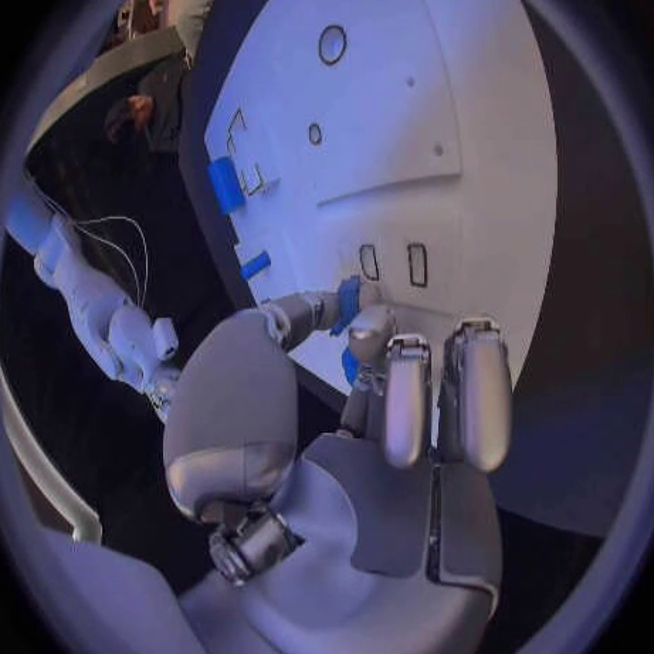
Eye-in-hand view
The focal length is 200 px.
Q1. please estimate depth for the spot at 440,168
(Unit: cm) Round it.
A1. 7 cm

Q2. Range to the spot at 402,241? (Unit: cm) Round it.
A2. 11 cm

Q3. How far off is the spot at 441,292 from whoever took this picture? (Unit: cm) Round it.
A3. 11 cm

Q4. Which has more distance from the camera: the spot at 274,179 or the spot at 480,292?
A4. the spot at 274,179

Q5. Quick sanity check: the spot at 312,119 more than 17 cm out from the camera? (yes/no)
A5. no

Q6. From where this photo was taken, how far away is the spot at 335,348? (Unit: cm) Round it.
A6. 26 cm

